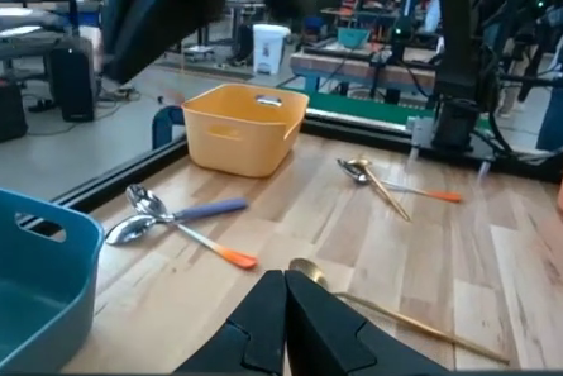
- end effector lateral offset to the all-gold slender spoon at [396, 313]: 10.9 cm to the right
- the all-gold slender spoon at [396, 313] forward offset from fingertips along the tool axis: 18.8 cm
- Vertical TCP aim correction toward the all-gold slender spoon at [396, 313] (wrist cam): Down
